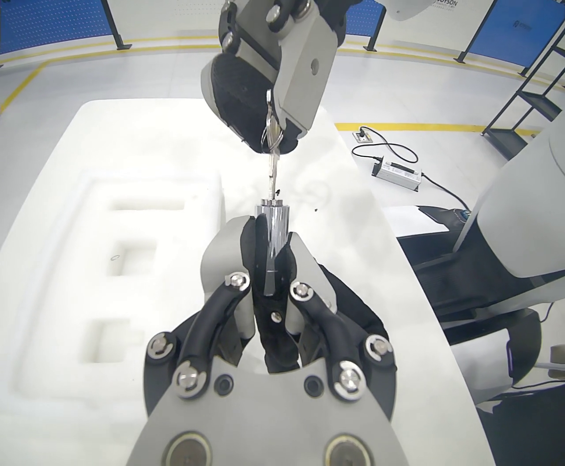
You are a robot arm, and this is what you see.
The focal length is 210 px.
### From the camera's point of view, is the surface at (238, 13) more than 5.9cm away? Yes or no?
Yes

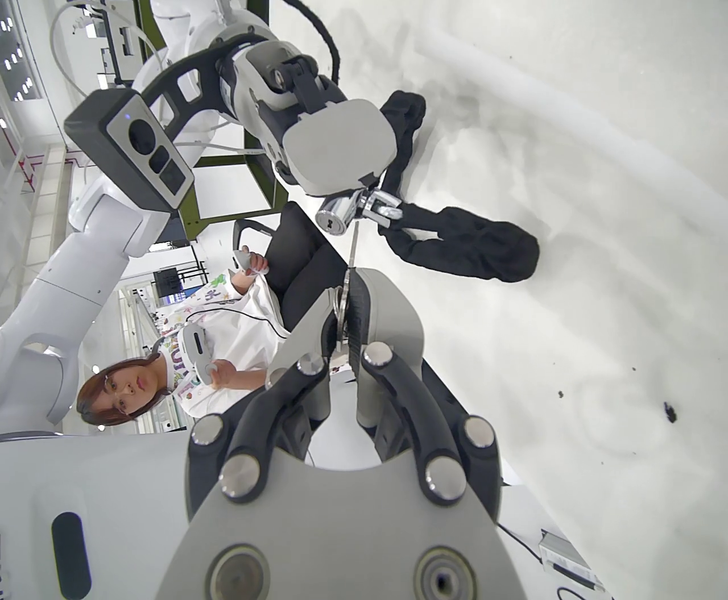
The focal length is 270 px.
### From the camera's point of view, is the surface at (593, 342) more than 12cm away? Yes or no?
Yes

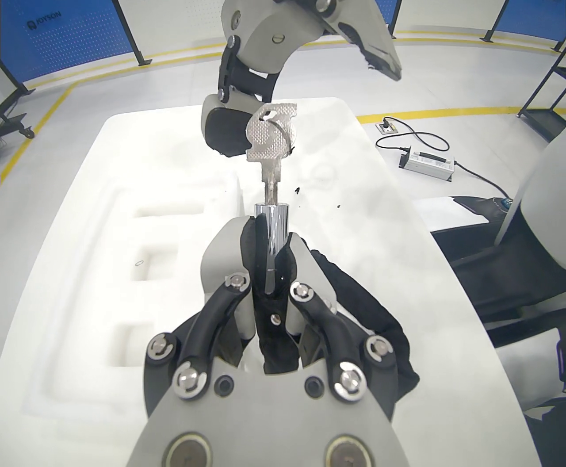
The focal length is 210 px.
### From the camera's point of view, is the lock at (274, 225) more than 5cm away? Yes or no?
Yes

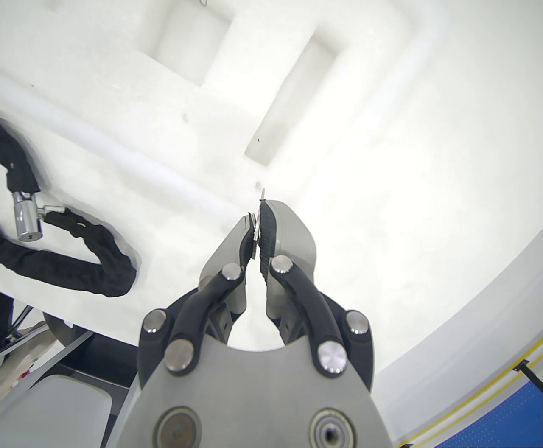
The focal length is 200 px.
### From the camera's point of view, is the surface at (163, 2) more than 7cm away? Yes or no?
Yes

